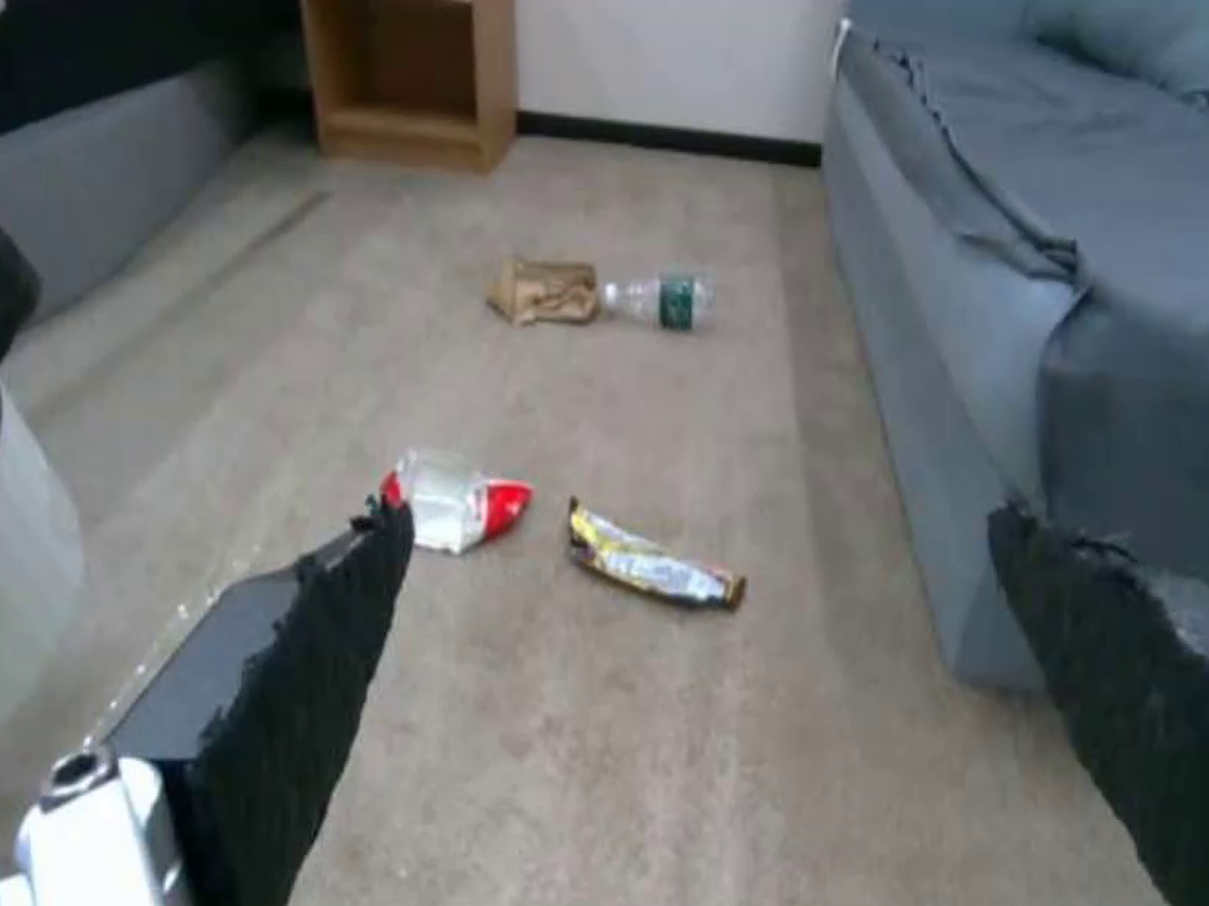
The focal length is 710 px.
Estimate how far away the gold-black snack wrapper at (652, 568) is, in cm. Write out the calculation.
Actual size ~ 19.2 cm
Opposite edges: (568, 528), (735, 607)
Size in the image = sqrt((735 - 568)**2 + (607 - 528)**2) = 185 px
Distance from the camera = focal length * actual size / size in the image = 710 * 19.2 / 185 = 73.7 cm
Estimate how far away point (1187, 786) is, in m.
0.086
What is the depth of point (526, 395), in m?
1.001
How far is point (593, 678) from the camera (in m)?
0.663
